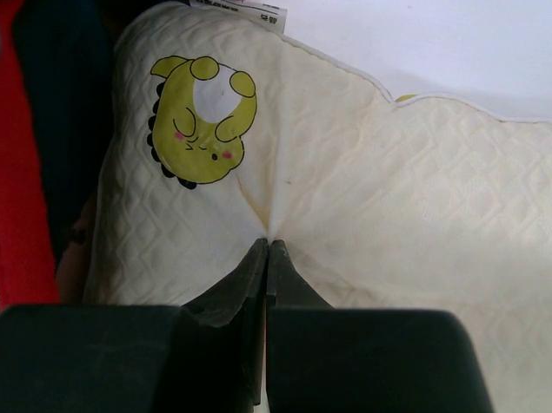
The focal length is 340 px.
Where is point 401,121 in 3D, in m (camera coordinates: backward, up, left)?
(-0.158, 0.040, -0.059)

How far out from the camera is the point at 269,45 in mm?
157

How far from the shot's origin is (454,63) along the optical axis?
10.46 inches

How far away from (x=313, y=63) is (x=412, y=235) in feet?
0.300

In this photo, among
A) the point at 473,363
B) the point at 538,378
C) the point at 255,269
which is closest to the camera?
the point at 473,363

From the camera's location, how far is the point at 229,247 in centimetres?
14.7

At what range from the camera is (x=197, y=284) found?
14.8 cm

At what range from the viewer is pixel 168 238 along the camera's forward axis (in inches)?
5.89

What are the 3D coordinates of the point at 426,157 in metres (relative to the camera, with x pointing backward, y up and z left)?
(-0.155, 0.023, -0.069)

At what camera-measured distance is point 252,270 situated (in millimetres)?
105

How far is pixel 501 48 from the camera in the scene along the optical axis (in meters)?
0.258

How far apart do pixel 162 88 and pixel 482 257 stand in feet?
0.527

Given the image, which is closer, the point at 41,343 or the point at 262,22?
the point at 41,343

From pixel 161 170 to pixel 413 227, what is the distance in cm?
11.4

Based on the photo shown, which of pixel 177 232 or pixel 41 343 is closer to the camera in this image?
pixel 41 343

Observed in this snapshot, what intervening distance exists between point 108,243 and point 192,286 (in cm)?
4.5

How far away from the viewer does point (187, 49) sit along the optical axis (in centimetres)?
15.3

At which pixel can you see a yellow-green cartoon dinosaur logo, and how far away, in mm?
[202, 120], 148 mm
